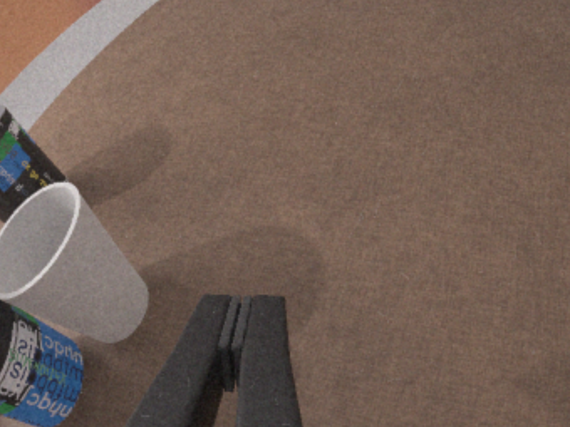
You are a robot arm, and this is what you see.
**Question:** Distance from the surface at <515, 86> to the cup near <77, 272>? [cm] Just the number.
**Answer:** 33.9

**Question:** If I'm looking through this camera, how far away is the surface at <71, 108>? [cm] Just the number.
**Answer:** 48.1

**Question:** Which is farther out, the surface at <419, 385> or the surface at <153, 230>?
**Answer:** surface at <153, 230>

**Question:** Work out how far the cup near <77, 272> is from the camera's viewpoint. [cm] Just the number.
**Answer:** 18.1

**Question:** How far does the camera sit from the surface at <393, 253>? [cm] Just the number.
**Answer:** 22.1

**Question:** Now find how far the surface at <71, 108> is from the surface at <153, 230>. [cm] Just the number.
**Answer:** 31.6

**Question:** Is the surface at <424, 380> farther from the camera than the surface at <191, 216>?
**Answer:** No

**Question:** Give me the range from the camera to the surface at <515, 86>. [cm] Just the number.
**Answer:** 28.9

